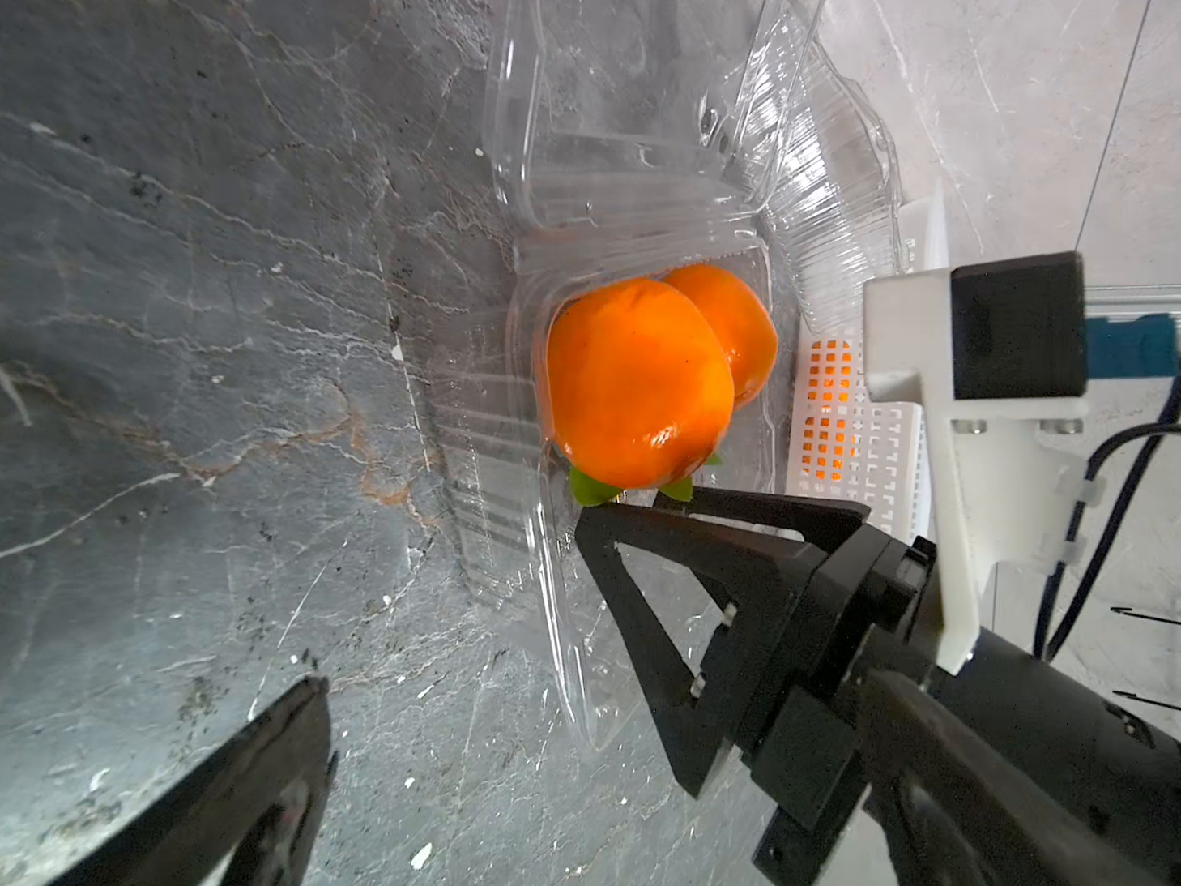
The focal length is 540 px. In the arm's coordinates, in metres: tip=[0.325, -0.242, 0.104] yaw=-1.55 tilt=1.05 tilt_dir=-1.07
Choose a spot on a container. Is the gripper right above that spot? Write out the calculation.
Container: at (611, 78)
Going straight down, the gripper lands at: (318, 606)
Error right in the image ≈ 0.129 m
Error up in the image ≈ 0.177 m
Image right, in the arm's axes = (cos(yaw), sin(yaw)) = (cos(-1.55), sin(-1.55)) = (0.021, -1.000)
Image up, in the arm's axes = (-sin(yaw), cos(yaw)) = (1.000, 0.021)
Move = error right × image right + error up × image up = 0.129 × (0.021, -1.000) + 0.177 × (1.000, 0.021) = (0.180, -0.125) m
Goal = tip + move = (0.325, -0.242) + (0.180, -0.125) = (0.505, -0.367) m
Length of the move = √(0.180² + (-0.125)²) = 0.219 m
Lined up (within 0.02 m)? 0.219 ≥ 0.02, so no
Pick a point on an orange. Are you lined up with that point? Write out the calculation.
Orange: at (638, 361)
Going straight down, the gripper lands at: (318, 606)
Error right in the image ≈ 0.068 m
Error up in the image ≈ 0.061 m
Image right, in the arm's axes = (cos(yaw), sin(yaw)) = (cos(-1.55), sin(-1.55)) = (0.021, -1.000)
Image up, in the arm's axes = (-sin(yaw), cos(yaw)) = (1.000, 0.021)
Move = error right × image right + error up × image up = 0.068 × (0.021, -1.000) + 0.061 × (1.000, 0.021) = (0.062, -0.067) m
Goal = tip + move = (0.325, -0.242) + (0.062, -0.067) = (0.387, -0.309) m
Length of the move = √(0.062² + (-0.067)²) = 0.091 m
Lined up (within 0.02 m)? 0.091 ≥ 0.02, so no
